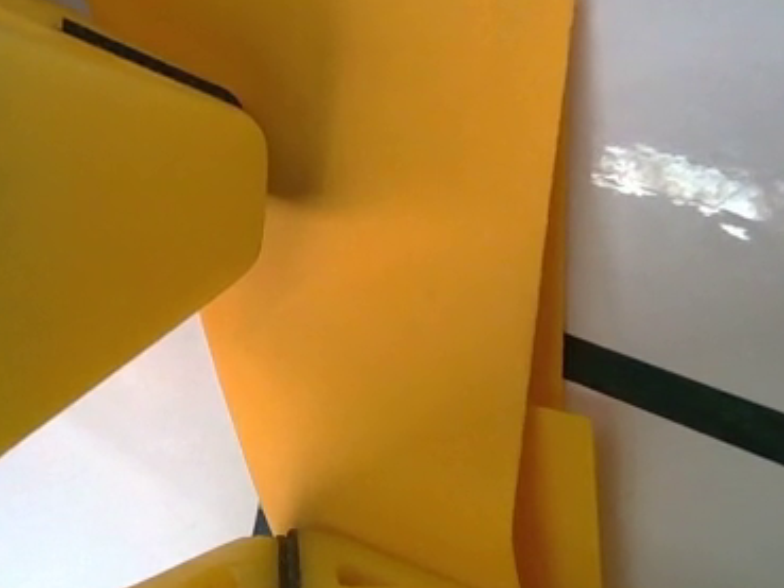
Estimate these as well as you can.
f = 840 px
**What's the hand-relative offset to the paper seen at (383, 179)? Reply in plain English.**
The gripper-frame move from the fingertips to the paper seen at (383, 179) is 8 mm to the right, 44 mm up and 10 mm forward.

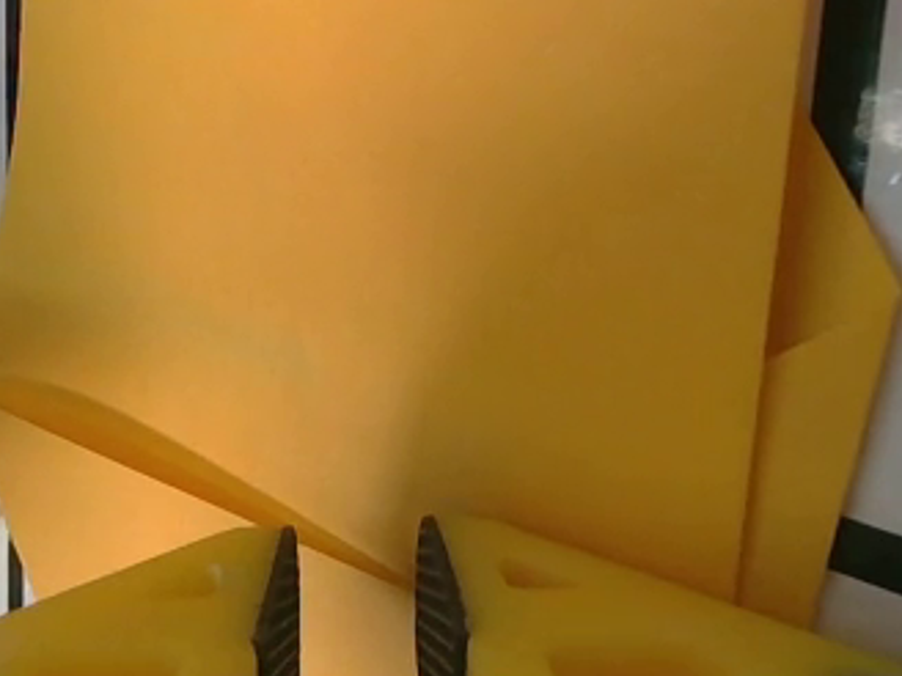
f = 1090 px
**What's the hand-relative offset to the paper seen at (424, 4)? Reply in plain English.**
The gripper-frame move from the fingertips to the paper seen at (424, 4) is 5 mm to the right, 44 mm up and 21 mm forward.

